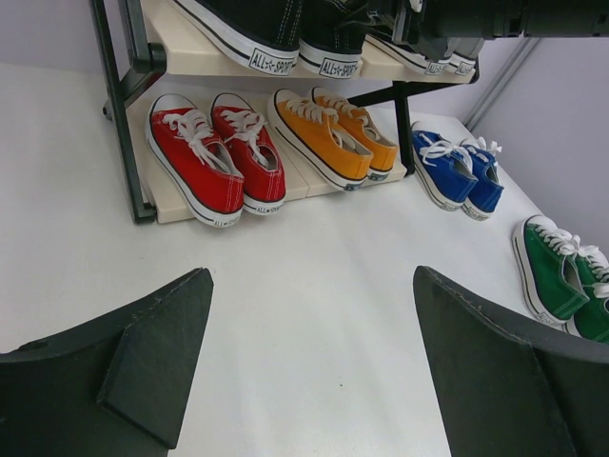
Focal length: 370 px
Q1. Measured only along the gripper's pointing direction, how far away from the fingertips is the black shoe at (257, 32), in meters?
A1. About 0.236 meters, forward only.

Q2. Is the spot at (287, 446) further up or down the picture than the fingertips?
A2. The spot at (287, 446) is further down in the picture.

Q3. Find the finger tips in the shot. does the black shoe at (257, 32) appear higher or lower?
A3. The black shoe at (257, 32) is higher in the shot.

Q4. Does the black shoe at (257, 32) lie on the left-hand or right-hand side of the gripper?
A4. Looks like left.

